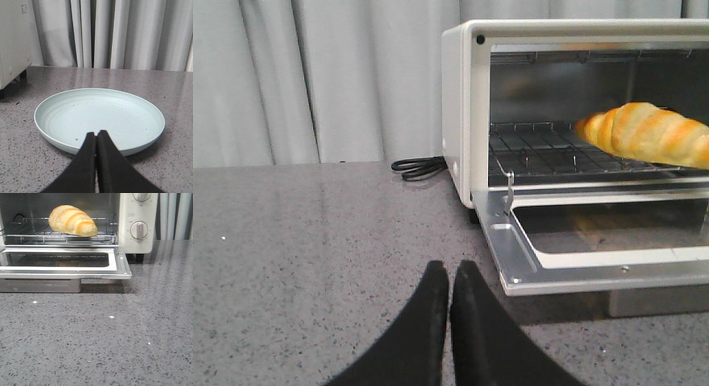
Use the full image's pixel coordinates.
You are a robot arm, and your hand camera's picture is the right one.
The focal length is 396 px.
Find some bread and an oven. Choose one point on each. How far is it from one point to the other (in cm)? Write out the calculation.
Bread: at (649, 133), depth ≈ 36.2 cm
Oven: at (463, 104), depth ≈ 36.6 cm
Difference across the image ≈ 16.9 cm
Depth difference = 36.6 − 36.2 = 0.4 cm
Distance = √(difference across the image² + depth difference²) = √(16.9² + 0.4²) = 16.9 cm
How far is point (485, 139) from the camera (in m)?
0.380
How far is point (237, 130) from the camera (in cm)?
63.3
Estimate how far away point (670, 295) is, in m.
0.269
